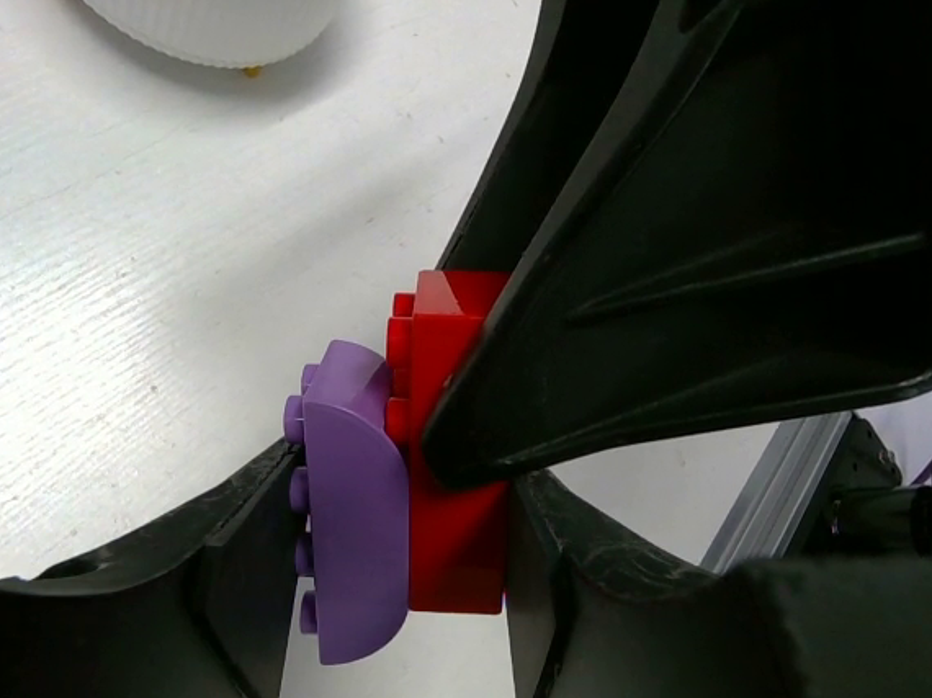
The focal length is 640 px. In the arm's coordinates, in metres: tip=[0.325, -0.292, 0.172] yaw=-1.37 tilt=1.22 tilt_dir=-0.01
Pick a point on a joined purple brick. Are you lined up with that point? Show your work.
Joined purple brick: at (352, 532)
Spot straight below the gripper: (402, 454)
Error right in the picture ≈ -0.018 m
Error up in the picture ≈ -0.019 m
Picture right, in the arm's axes = (cos(yaw), sin(yaw)) = (cos(-1.37), sin(-1.37)) = (0.199, -0.980)
Picture up, in the arm's axes = (-sin(yaw), cos(yaw)) = (0.980, 0.199)
Move = error right × picture right + error up × picture up = -0.018 × (0.199, -0.980) + (-0.019) × (0.980, 0.199) = (-0.022, 0.014) m
Target = tip + move = (0.325, -0.292) + (-0.022, 0.014) = (0.303, -0.278) m
Distance to move = √((-0.022)² + 0.014²) = 0.026 m
Lined up (within 0.02 m)? 0.026 ≥ 0.02, so no
